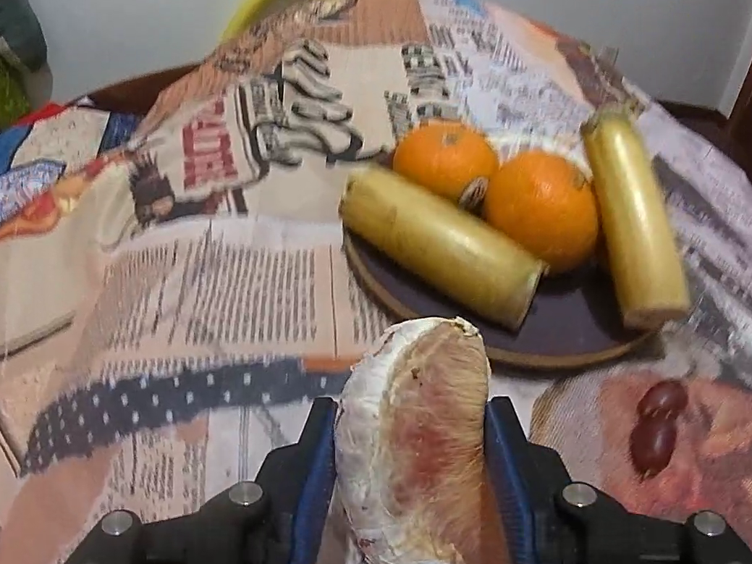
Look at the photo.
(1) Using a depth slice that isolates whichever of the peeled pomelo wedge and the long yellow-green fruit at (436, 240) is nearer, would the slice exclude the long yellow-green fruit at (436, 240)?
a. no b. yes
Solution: b
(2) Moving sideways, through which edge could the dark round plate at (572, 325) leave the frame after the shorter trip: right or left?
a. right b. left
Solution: a
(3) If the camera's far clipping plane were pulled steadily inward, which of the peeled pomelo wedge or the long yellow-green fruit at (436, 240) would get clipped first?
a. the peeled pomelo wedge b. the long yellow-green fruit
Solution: b
